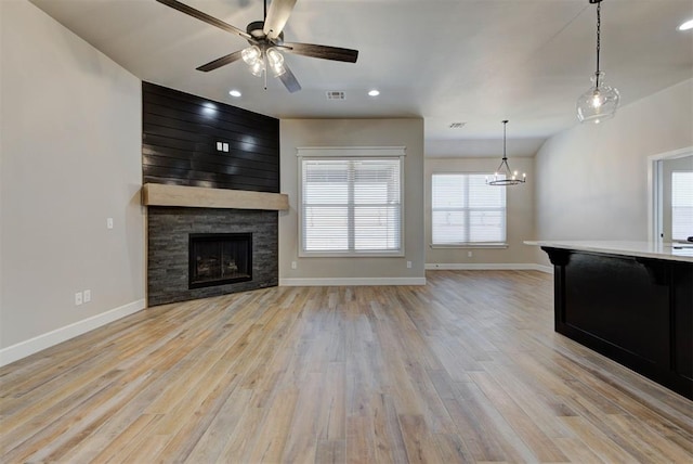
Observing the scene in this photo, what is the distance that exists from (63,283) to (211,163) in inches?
97.2

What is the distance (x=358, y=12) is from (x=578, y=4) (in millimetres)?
1916

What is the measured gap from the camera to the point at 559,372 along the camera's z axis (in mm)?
2352

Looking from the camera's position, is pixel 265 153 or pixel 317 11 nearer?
pixel 317 11

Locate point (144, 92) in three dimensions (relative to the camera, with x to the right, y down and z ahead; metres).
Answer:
(-2.68, -1.85, 4.16)

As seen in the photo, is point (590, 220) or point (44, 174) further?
point (590, 220)

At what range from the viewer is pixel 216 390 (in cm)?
210

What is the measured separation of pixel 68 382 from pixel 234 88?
377 cm

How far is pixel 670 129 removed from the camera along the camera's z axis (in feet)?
14.9

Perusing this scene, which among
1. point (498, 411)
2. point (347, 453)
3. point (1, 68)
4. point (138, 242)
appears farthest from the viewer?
point (138, 242)

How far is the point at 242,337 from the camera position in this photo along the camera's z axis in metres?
3.09

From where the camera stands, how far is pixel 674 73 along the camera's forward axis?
406cm

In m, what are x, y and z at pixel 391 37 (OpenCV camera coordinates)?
(0.46, -1.98, 3.18)

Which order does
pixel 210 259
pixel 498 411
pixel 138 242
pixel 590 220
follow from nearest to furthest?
pixel 498 411
pixel 138 242
pixel 210 259
pixel 590 220

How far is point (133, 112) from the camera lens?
402cm

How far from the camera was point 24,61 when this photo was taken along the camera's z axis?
8.81 feet

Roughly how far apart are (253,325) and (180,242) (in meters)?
1.93

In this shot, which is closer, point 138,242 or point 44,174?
point 44,174

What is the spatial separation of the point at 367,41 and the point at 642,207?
5.09 meters

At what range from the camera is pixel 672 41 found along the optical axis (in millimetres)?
3338

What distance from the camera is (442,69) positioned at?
12.7ft

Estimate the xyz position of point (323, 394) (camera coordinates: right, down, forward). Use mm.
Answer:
(-153, 1064, 2057)

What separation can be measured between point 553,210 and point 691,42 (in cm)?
425
